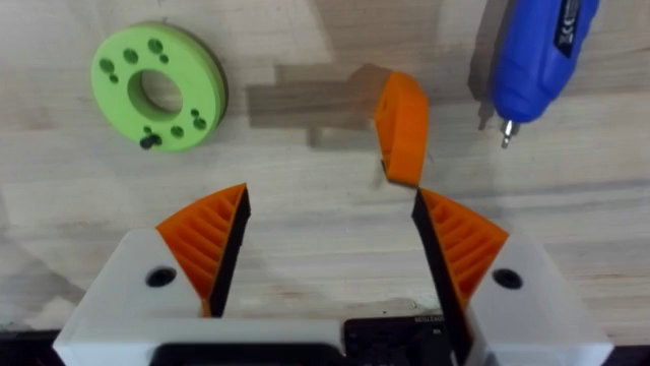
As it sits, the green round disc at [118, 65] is 2.1 cm tall.
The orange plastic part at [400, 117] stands 9.0 cm high.
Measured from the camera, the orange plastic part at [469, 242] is 10.1 cm away.
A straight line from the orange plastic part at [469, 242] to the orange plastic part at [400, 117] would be 13.5 cm long.
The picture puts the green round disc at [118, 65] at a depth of 25.0 cm.
